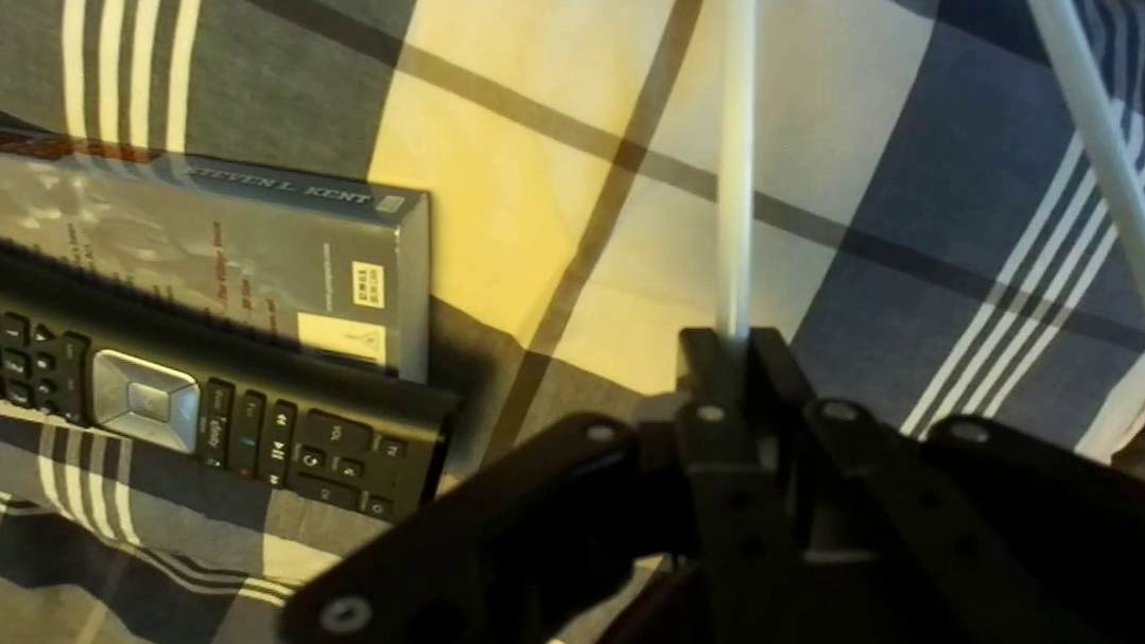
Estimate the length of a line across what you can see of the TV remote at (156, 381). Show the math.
Physical size ~ 4.4 cm
Endpoints: (137, 438), (180, 313)
Apparent size = sqrt((180 - 137)**2 + (438 - 313)**2) = 132 px
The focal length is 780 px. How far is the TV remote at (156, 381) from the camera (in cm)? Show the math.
Distance from the camera = focal length * physical size / apparent size = 780 * 4.4 / 132 = 26.0 cm
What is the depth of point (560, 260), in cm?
26.1
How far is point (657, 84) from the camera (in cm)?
24.5
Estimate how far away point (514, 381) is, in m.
0.28
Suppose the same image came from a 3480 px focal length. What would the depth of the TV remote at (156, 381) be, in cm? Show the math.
Distance from the camera = focal length * physical size / apparent size = 3480 * 4.4 / 132 = 116.0 cm
